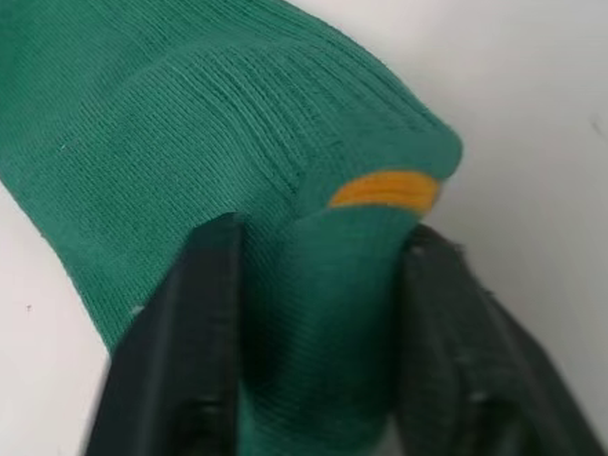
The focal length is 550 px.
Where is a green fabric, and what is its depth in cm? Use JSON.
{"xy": [139, 91], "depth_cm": 11.5}
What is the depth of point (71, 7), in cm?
14.3
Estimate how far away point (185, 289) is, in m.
0.067
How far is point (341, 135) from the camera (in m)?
0.091
